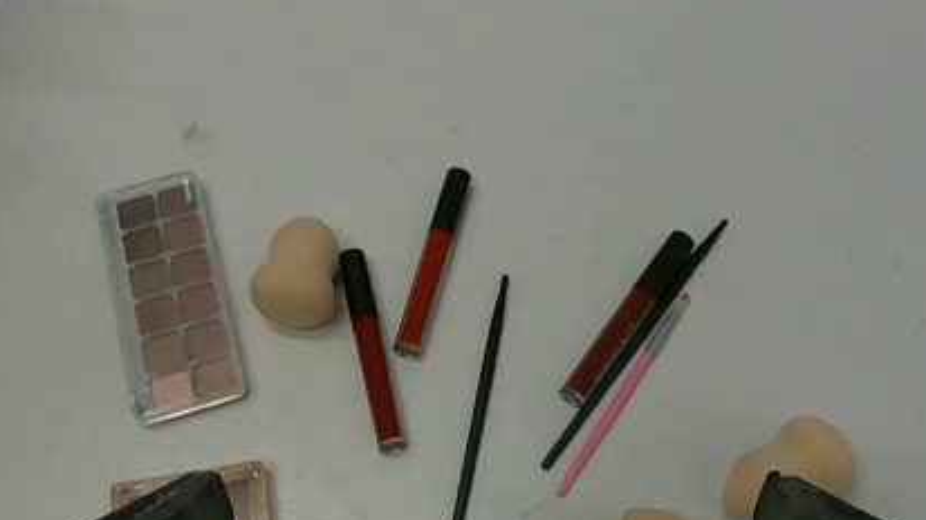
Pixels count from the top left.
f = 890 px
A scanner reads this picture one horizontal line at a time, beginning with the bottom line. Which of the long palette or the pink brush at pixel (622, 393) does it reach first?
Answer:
the pink brush
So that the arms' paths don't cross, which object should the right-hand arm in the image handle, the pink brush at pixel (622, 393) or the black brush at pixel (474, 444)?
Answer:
the pink brush
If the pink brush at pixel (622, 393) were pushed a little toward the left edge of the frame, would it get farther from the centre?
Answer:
no
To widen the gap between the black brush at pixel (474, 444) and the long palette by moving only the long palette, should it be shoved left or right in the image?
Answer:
left
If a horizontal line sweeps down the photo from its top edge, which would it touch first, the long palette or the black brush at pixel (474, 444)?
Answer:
the long palette
